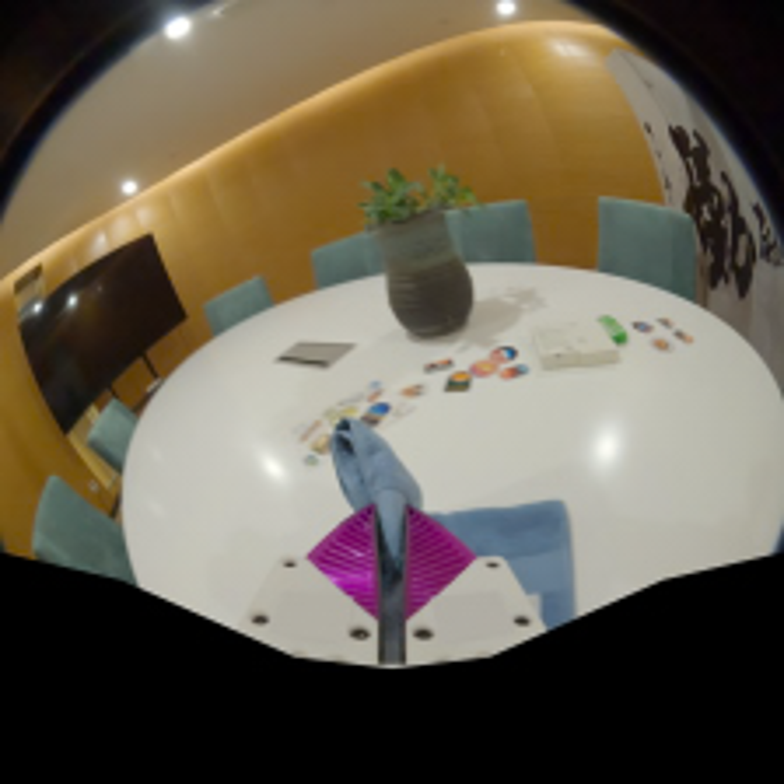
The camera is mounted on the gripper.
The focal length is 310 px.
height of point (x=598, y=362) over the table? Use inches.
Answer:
0.0
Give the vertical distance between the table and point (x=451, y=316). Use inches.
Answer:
2.1
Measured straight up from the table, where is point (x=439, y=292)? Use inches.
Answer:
4.5
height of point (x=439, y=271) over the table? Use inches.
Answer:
6.1
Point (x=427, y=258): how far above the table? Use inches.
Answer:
7.4
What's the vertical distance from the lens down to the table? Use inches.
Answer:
12.2
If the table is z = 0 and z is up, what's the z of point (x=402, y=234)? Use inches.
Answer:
9.9
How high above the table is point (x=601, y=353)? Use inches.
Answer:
0.8
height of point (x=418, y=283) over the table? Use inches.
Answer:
5.7
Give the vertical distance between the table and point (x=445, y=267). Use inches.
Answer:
6.2
